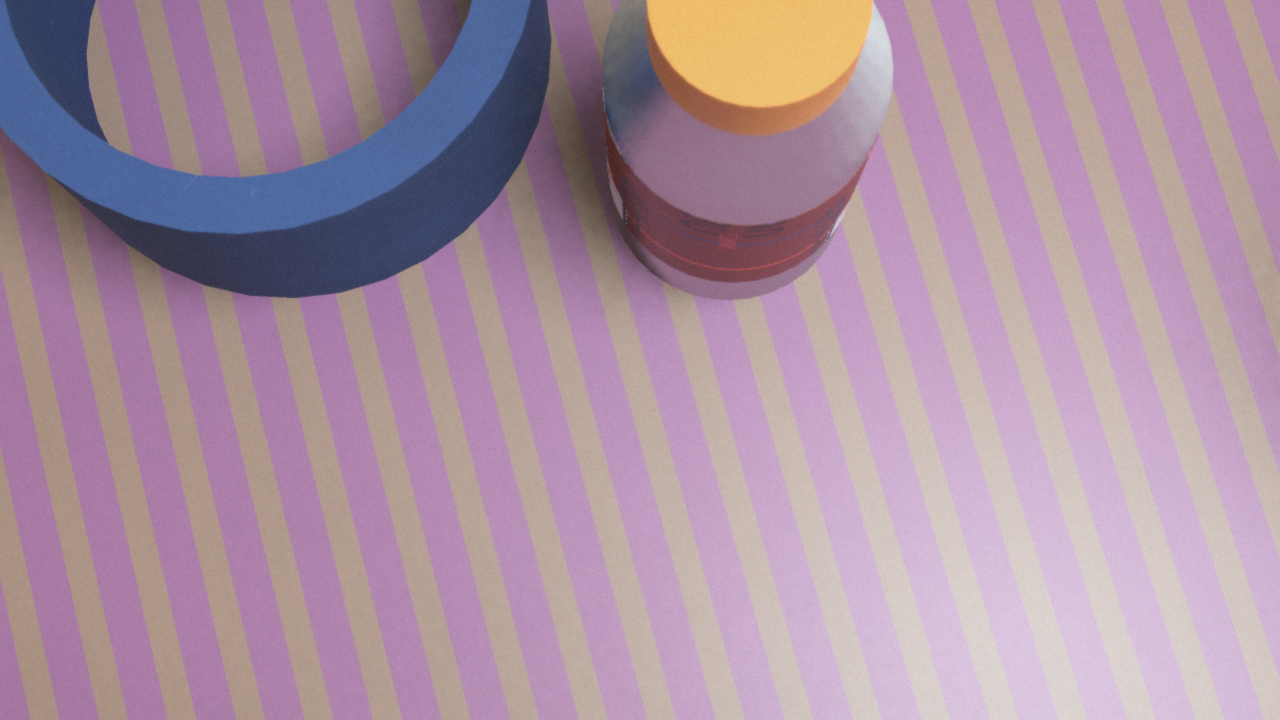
Which object has the greater depth, the spot at (839, 134) or the spot at (159, 547)?
Answer: The spot at (159, 547)
Please report the distance between the lens and the spot at (1032, 547).
Answer: 33.2 cm
Okay, how far behind the spot at (803, 15) does the spot at (462, 98) sit?
Answer: 4.5 cm
Work out how far the spot at (539, 157) is from the camera's viewpoint.
Answer: 34.4 cm
